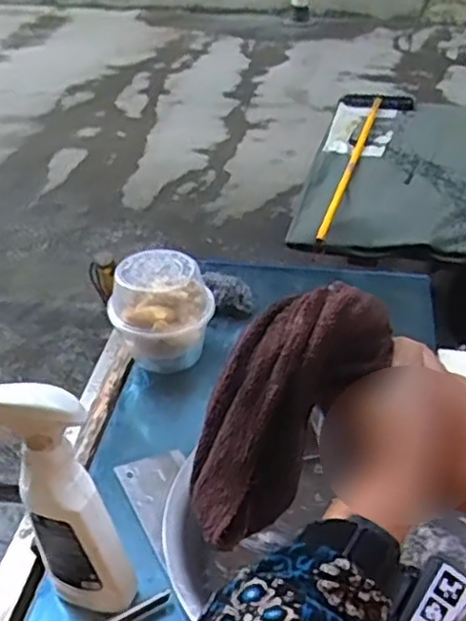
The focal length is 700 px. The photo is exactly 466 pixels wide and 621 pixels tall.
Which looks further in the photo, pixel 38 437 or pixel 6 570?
pixel 6 570

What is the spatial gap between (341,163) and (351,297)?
2411 millimetres

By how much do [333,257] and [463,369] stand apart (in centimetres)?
151.0

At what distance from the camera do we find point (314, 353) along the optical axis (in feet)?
1.33

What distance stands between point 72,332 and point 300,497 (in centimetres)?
221.8

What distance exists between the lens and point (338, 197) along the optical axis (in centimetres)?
253.7

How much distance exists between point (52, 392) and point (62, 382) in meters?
2.02

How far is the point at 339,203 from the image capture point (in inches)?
99.43

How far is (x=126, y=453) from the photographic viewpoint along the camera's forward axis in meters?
0.85

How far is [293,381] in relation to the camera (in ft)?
1.33

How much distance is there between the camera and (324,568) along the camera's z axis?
0.34m

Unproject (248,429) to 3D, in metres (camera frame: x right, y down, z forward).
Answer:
(0.009, 0.070, 0.404)

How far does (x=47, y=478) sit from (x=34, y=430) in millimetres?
47

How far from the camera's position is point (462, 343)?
105.56 inches

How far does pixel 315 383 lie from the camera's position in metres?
0.42

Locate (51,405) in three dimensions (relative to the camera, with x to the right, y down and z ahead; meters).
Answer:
(-0.141, 0.076, 0.559)

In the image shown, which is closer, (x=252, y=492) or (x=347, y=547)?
(x=347, y=547)

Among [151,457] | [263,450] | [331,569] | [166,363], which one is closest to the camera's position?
[331,569]

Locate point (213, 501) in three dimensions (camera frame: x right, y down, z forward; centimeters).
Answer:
(-1.1, 11.5, 41.2)

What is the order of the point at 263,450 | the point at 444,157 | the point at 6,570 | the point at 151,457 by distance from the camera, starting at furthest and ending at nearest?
1. the point at 444,157
2. the point at 151,457
3. the point at 6,570
4. the point at 263,450

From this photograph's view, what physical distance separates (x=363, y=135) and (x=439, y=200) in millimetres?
522

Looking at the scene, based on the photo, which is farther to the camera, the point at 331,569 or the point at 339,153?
the point at 339,153

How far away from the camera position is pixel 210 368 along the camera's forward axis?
98.4 centimetres
